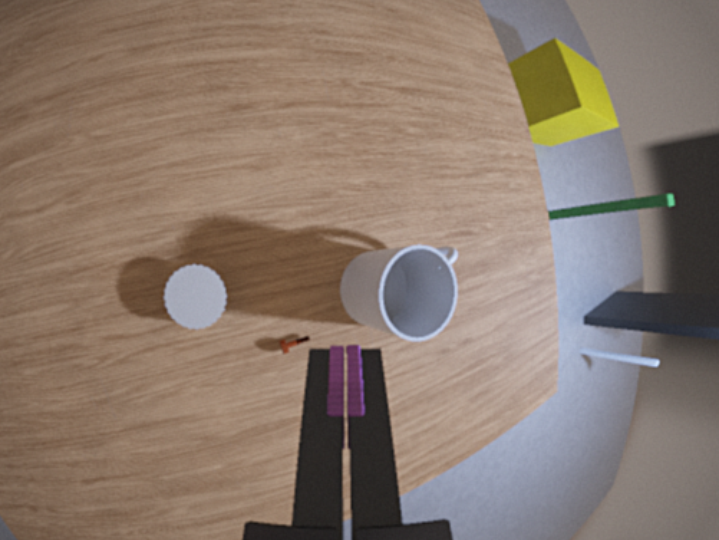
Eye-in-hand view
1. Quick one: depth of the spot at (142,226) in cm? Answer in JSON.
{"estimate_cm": 25.7}
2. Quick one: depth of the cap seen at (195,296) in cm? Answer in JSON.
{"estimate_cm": 25.5}
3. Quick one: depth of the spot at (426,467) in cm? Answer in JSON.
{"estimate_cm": 39.8}
